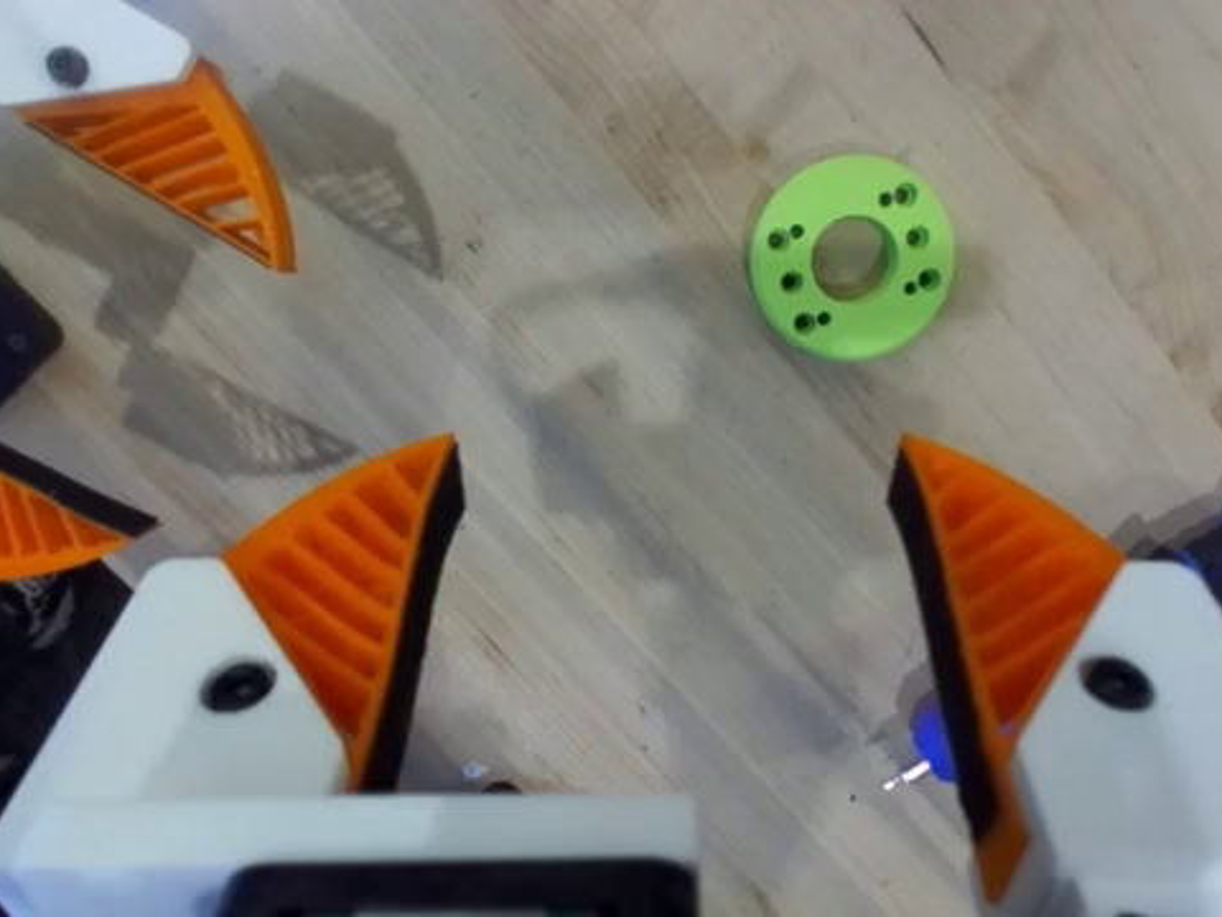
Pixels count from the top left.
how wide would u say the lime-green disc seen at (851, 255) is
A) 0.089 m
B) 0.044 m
A)
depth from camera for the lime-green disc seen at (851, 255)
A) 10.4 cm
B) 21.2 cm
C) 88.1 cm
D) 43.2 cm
D)
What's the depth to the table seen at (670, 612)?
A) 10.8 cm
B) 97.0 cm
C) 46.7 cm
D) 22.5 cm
C)
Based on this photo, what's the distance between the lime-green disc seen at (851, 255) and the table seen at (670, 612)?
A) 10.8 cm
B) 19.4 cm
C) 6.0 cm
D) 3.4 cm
B)
